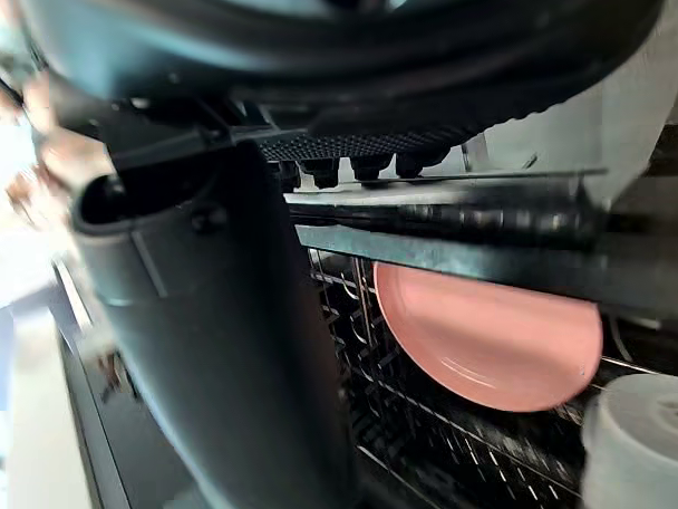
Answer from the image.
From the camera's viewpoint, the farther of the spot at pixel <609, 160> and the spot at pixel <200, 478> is the spot at pixel <609, 160>.
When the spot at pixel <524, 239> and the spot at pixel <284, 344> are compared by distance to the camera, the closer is the spot at pixel <284, 344>.
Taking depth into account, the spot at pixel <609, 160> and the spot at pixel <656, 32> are 1.9 inches apart.
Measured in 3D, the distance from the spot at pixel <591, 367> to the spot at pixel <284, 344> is 10.2 inches.
